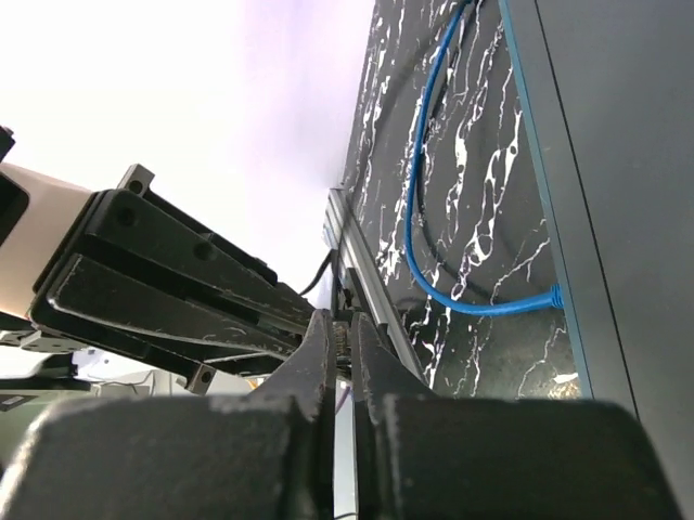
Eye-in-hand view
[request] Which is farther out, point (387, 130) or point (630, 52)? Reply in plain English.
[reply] Comparing point (387, 130) with point (630, 52), the object at greater depth is point (387, 130).
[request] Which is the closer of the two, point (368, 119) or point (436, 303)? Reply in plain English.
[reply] Of point (436, 303) and point (368, 119), the one nearer the lens is point (436, 303).
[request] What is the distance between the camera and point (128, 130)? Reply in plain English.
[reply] The distance from the camera to point (128, 130) comes out to 0.616 meters.
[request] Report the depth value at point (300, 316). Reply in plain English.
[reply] Point (300, 316) is at a depth of 0.179 meters.
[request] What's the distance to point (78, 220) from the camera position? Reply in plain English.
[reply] The depth of point (78, 220) is 0.172 meters.
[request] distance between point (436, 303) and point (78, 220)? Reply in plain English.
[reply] Between point (436, 303) and point (78, 220), the distance is 0.256 meters.
